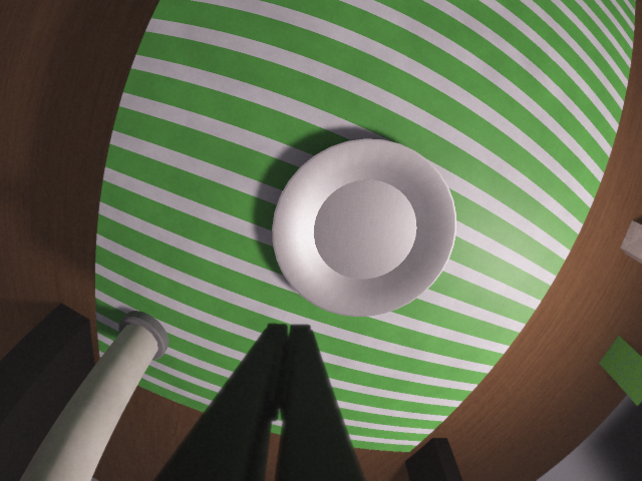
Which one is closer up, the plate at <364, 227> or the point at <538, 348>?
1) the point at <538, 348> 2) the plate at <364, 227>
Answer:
2
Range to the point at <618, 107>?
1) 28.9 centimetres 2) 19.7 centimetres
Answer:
1
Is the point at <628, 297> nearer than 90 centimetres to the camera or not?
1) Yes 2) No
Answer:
2
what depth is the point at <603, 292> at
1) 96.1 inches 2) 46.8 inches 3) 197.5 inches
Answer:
2
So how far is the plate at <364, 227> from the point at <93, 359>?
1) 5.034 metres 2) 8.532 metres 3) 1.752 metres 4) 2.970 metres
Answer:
3
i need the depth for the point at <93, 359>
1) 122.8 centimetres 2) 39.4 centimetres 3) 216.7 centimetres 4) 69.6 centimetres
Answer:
1
